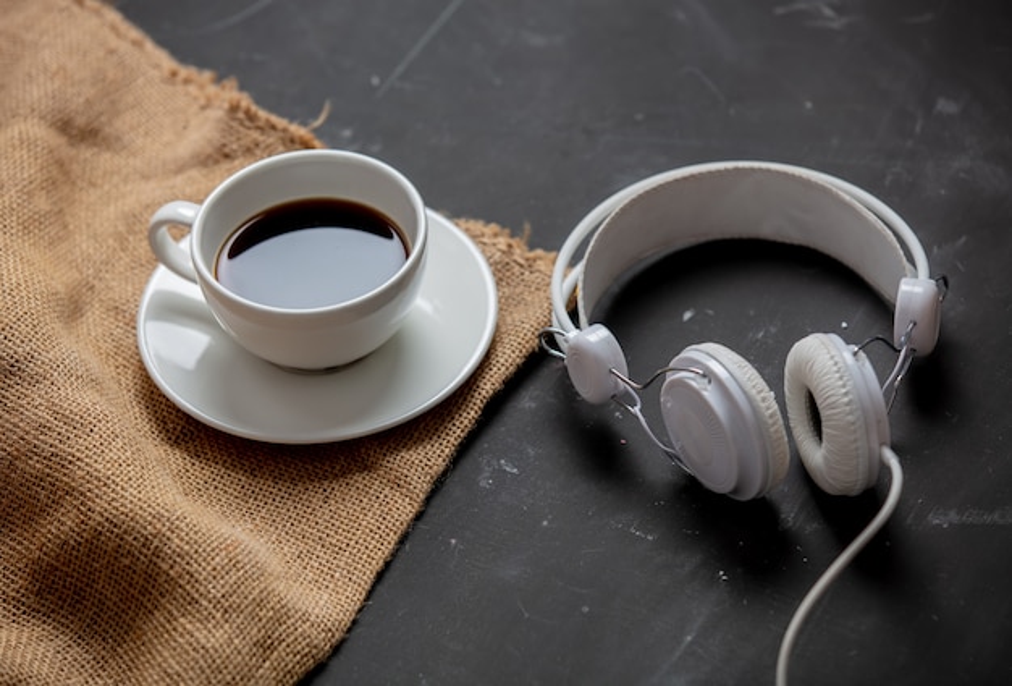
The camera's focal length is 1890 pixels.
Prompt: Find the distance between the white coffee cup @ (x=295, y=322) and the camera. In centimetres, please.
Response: 76.3 centimetres

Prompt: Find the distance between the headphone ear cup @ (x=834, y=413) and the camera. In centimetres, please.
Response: 73.2 centimetres

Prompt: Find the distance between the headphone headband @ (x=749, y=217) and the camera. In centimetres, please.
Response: 86.7 centimetres

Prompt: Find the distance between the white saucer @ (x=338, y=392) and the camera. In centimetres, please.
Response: 80.7 centimetres

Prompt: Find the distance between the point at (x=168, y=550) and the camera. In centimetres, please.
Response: 74.8 centimetres

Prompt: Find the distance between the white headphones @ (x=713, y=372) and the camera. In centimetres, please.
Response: 73.3 centimetres

